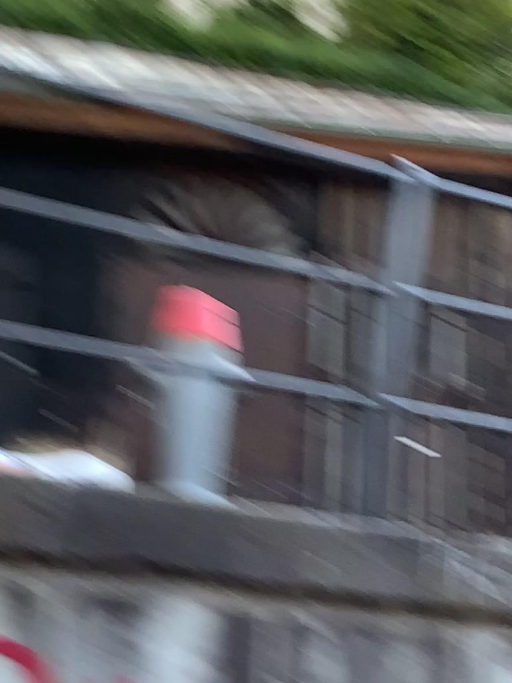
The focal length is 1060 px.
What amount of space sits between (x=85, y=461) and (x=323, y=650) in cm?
68

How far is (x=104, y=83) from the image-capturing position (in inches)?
102

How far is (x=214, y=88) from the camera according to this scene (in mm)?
2699

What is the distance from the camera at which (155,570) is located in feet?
7.36

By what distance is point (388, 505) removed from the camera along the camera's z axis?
2.64 m

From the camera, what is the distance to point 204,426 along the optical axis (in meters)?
3.40

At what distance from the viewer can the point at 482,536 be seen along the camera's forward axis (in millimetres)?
2572

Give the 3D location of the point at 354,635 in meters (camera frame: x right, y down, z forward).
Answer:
(0.22, 0.67, 2.37)

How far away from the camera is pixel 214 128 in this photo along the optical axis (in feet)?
8.92

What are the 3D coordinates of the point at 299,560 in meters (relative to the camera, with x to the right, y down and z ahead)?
(0.09, 0.49, 2.31)

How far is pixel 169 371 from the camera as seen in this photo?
3.30m

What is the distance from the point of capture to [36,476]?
2177mm

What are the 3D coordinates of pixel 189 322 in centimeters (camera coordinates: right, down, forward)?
(-21, -6, 347)
